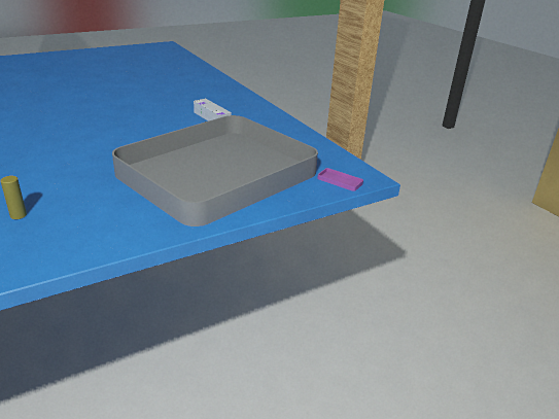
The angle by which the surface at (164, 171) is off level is 0 deg.
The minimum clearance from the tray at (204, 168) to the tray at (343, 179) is 1.0 cm.
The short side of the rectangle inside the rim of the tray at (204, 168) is 28.1 cm.
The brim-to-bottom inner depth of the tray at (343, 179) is 0.8 cm.
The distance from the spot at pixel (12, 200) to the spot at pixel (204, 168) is 37.3 cm.
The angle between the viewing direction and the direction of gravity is 59 deg.
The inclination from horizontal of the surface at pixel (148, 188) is 90 deg.
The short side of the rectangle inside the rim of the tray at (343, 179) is 3.9 cm.
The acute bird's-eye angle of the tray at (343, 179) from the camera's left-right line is 34 deg.
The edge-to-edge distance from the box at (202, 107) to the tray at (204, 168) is 4.8 cm.
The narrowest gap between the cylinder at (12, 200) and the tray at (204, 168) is 18.9 cm.
